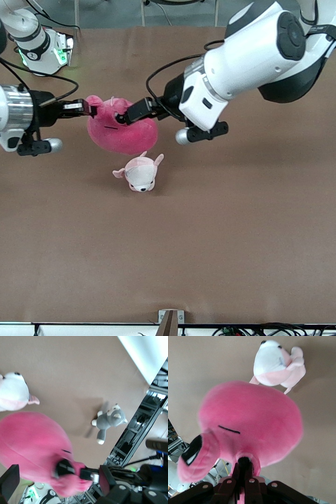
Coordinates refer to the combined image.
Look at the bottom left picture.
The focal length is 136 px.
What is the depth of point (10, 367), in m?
0.48
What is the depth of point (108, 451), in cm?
127.3
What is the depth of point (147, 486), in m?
0.25
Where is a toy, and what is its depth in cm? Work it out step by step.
Location: (28, 444)
Edges: (27, 479), (61, 427)
Apparent span = sqrt((61 - 27)^2 + (479 - 427)^2) = 62 px
Physical span ≈ 13.8 cm
Depth = focal length * physical span / apparent span = 136 * 13.8 / 62 = 30.3 cm
